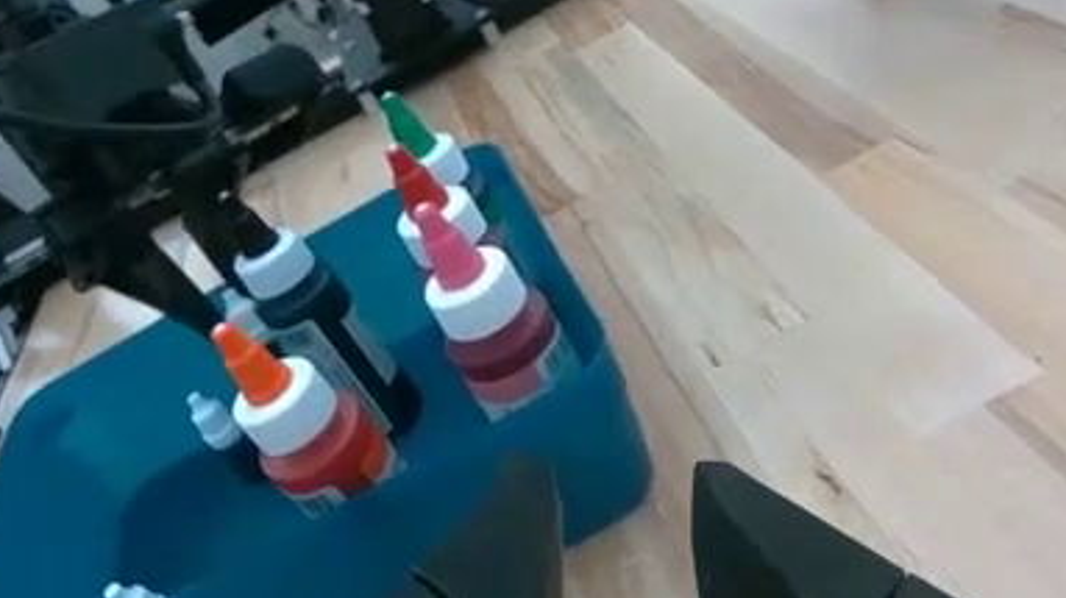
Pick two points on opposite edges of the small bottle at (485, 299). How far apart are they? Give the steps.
Real size ≈ 2.7 cm
Edges: (440, 325), (522, 278)
Size in pixels = √((522 − 440)² + (325 − 278)²) = 95 px
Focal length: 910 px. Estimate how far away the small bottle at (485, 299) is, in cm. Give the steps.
Depth = focal length × real size ÷ size in pixels = 910 × 2.7 ÷ 95 = 25.9 cm
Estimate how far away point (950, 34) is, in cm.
42.9
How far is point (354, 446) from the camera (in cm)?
26.7
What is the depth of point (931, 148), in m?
0.375
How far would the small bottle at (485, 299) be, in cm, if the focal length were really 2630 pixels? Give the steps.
Depth = focal length × real size ÷ size in pixels = 2630 × 2.7 ÷ 95 = 74.7 cm
